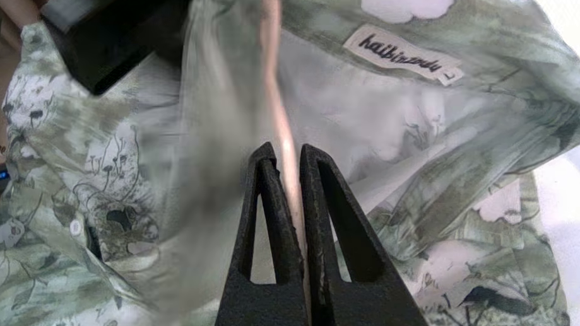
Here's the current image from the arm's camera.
**So how far away from us is the spot at <50, 176> in this picture?
A: 0.605 m
B: 0.361 m
C: 0.215 m
D: 1.017 m**
B

**Pick the farther one: the spot at <86, 8> or the spot at <28, 149>.
A: the spot at <86, 8>
B: the spot at <28, 149>**
B

**Could you tell me how far apart the spot at <153, 316> and the spot at <69, 117> really are?
A: 0.381 m
B: 0.153 m
C: 0.097 m
D: 0.242 m**
D

**depth check: the spot at <62, 215> beyond the spot at <153, 316>?
A: No
B: Yes**
B

**Figure out whether the spot at <69, 117> or the spot at <144, 38> is nearer the camera.
A: the spot at <144, 38>
B: the spot at <69, 117>**
A

